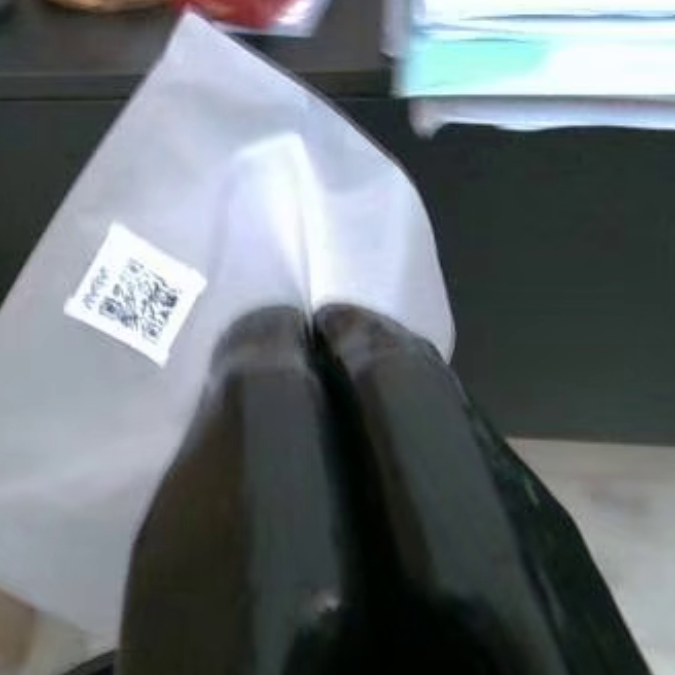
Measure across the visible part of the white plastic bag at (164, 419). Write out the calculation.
Actual size ≈ 8.3 cm
Endpoints: (41, 611), (353, 128)
Size in pixels = √((353 − 41)² + (611 − 128)²) = 575 px
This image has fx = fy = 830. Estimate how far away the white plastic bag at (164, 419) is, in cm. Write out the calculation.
Distance from the camera = focal length × actual size ÷ size in pixels = 830 × 8.3 ÷ 575 = 12.0 cm
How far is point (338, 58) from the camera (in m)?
0.457
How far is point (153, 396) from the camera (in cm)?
11.0
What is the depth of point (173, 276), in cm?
11.3
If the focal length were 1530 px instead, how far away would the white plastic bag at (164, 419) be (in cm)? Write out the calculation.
Distance from the camera = focal length × actual size ÷ size in pixels = 1530 × 8.3 ÷ 575 = 22.1 cm
